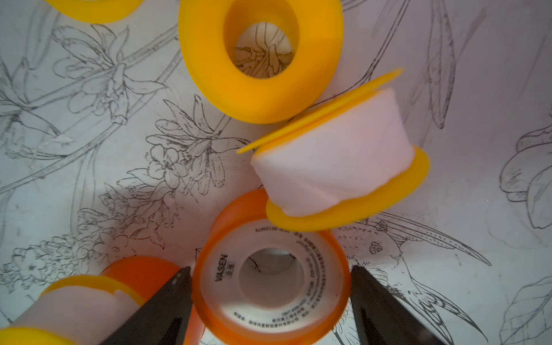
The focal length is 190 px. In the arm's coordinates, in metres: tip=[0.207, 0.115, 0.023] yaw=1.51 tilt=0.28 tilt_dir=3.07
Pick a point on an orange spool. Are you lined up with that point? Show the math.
Orange spool: at (314, 283)
Going straight down, the gripper lands at: (272, 260)
Offset right in the picture ~ 0.018 m
Offset up in the picture ~ 0.004 m
Picture right, in the arm's axes = (cos(yaw), sin(yaw)) = (cos(1.51), sin(1.51)) = (0.061, 0.998)
Picture up, in the arm's axes = (-sin(yaw), cos(yaw)) = (-0.998, 0.061)
Move = offset right * picture right + offset up * picture up = 0.018 * (0.061, 0.998) + 0.004 * (-0.998, 0.061) = (-0.003, 0.018) m
Goal = tip + move = (0.207, 0.115) + (-0.003, 0.018) = (0.204, 0.133) m
Distance to move = sqrt((-0.003)**2 + 0.018**2) = 0.018 m
Lined up (within 0.02 m)? 0.018 < 0.02, so yes
